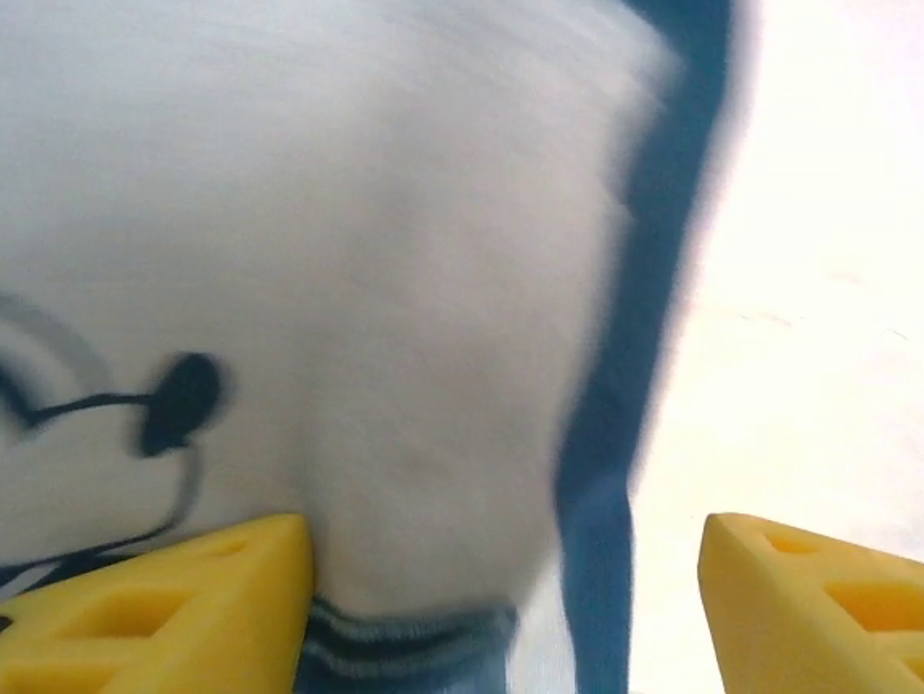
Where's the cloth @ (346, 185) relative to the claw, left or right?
left
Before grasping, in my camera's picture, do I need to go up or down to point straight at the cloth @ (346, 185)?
up
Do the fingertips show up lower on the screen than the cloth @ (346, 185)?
yes
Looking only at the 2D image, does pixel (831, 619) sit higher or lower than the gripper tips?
lower
